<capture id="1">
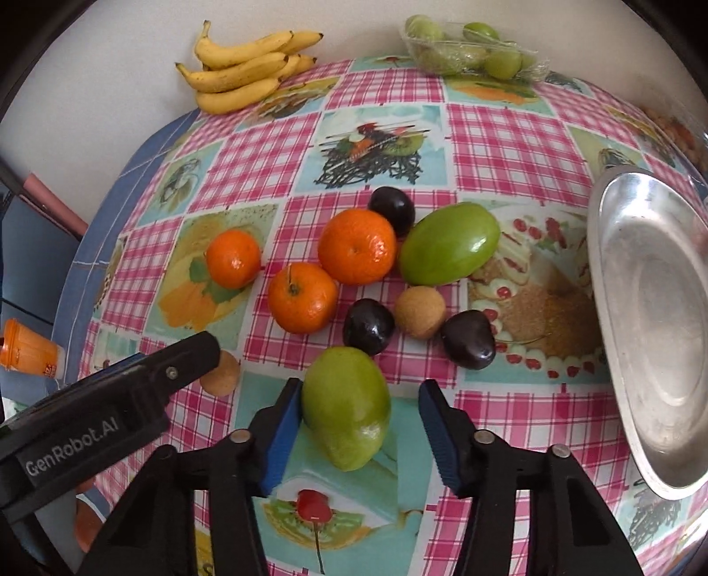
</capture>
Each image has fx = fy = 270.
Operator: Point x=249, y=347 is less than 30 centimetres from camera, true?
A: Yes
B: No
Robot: A
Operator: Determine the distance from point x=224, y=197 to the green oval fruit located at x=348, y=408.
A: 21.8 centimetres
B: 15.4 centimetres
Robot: A
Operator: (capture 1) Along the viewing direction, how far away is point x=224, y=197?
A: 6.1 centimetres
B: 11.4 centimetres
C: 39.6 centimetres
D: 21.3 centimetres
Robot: D
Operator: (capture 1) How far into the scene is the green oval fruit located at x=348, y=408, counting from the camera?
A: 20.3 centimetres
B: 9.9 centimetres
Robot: B
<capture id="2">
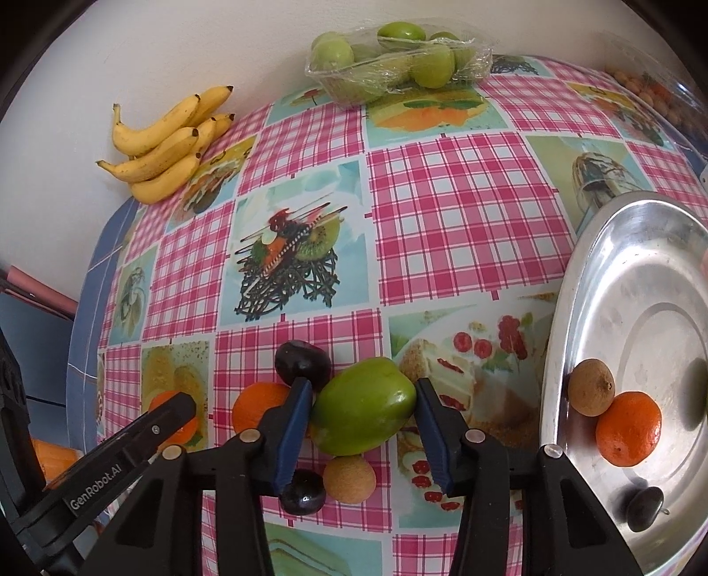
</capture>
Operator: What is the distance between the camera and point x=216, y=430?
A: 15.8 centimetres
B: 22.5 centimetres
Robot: A
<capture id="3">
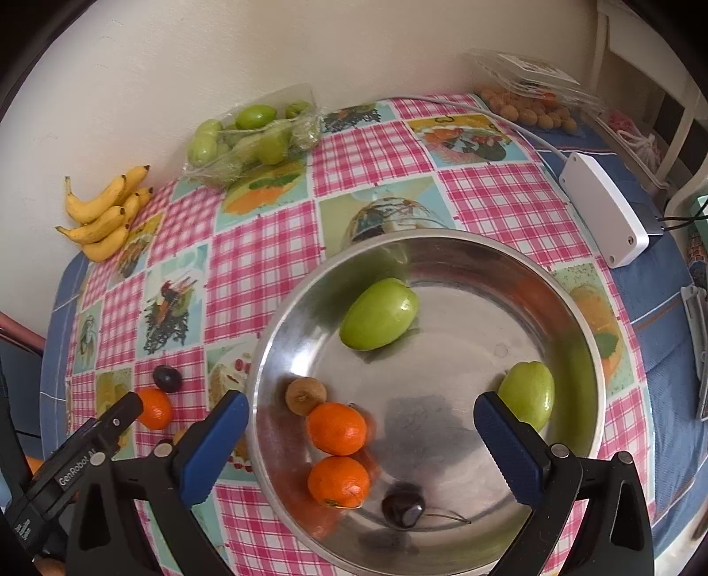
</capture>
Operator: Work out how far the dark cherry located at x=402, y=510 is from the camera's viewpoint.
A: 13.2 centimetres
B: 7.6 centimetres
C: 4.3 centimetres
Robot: A
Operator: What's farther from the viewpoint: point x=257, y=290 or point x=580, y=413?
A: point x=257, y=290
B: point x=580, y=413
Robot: A
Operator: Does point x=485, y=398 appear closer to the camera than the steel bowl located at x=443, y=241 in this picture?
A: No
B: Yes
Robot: B
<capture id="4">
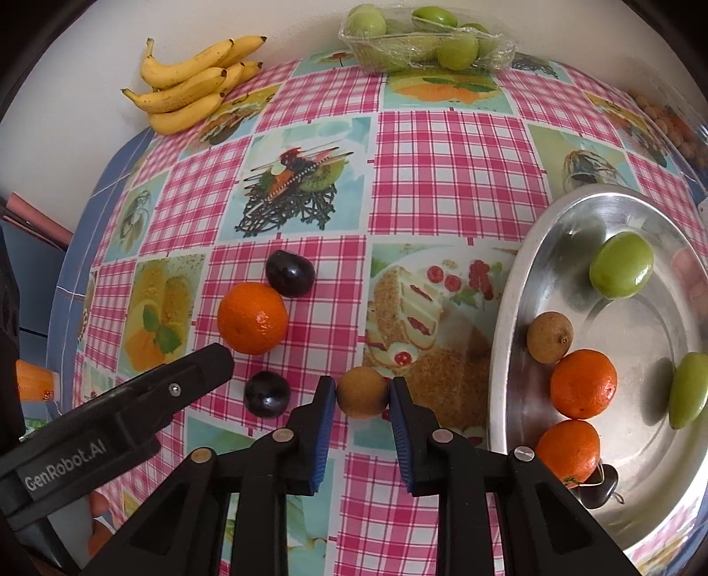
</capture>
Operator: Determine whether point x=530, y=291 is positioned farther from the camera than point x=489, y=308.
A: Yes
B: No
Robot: B
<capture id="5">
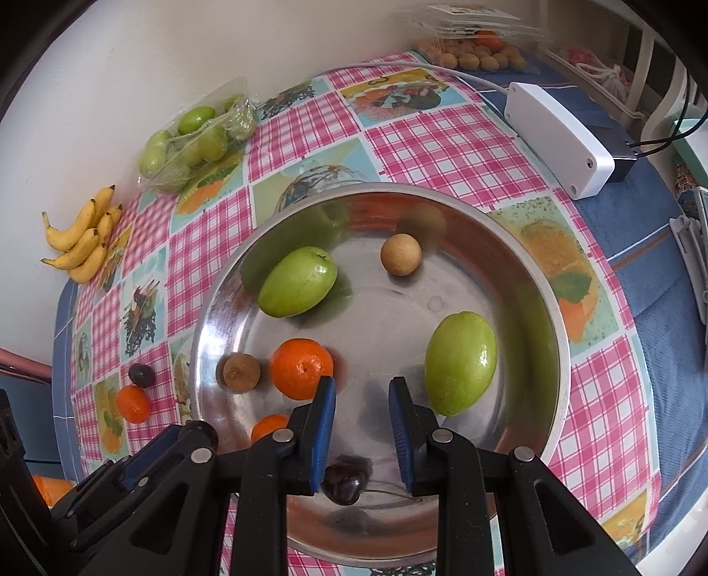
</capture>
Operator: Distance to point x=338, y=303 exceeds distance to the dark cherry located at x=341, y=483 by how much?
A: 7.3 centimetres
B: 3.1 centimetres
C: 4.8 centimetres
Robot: C
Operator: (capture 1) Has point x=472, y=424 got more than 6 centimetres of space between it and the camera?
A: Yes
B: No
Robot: A
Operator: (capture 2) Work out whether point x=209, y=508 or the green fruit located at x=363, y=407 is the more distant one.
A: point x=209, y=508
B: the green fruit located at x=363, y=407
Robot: A
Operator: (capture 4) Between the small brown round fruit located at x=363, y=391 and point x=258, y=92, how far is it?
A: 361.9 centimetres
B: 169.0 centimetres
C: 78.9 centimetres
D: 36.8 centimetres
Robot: D
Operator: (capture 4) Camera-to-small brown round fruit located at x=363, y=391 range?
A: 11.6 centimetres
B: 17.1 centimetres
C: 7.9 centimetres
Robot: A
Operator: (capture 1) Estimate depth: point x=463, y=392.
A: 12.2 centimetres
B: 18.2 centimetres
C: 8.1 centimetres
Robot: A
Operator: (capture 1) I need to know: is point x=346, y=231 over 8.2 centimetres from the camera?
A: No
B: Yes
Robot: B
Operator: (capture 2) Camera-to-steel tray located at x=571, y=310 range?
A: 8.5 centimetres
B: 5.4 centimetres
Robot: A
